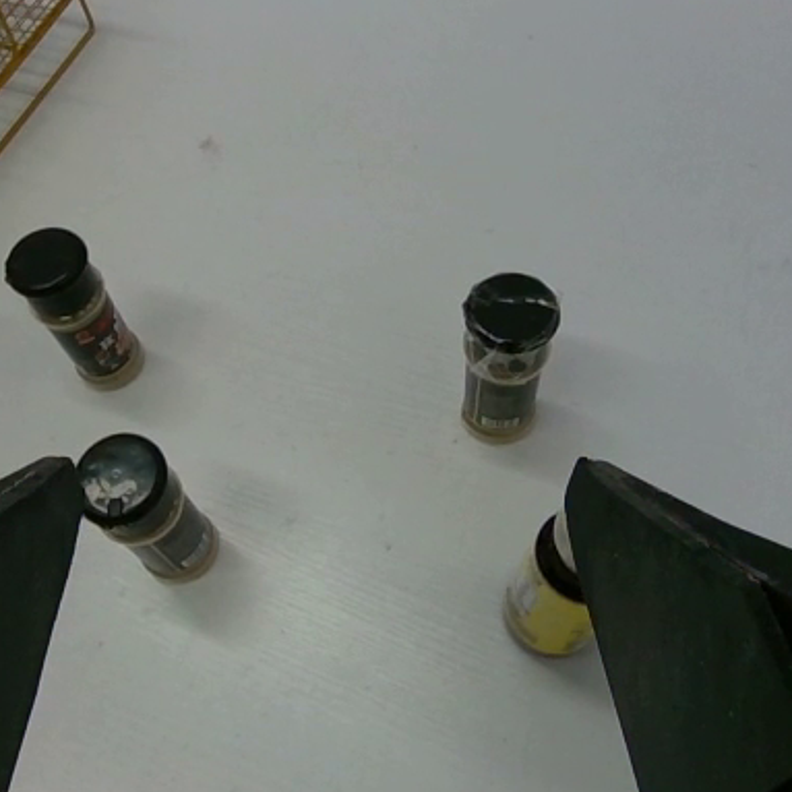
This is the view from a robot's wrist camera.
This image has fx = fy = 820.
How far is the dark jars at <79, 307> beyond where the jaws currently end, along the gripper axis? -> 0.20 m
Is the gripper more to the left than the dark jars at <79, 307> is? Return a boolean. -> false
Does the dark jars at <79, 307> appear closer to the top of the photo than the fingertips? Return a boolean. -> true
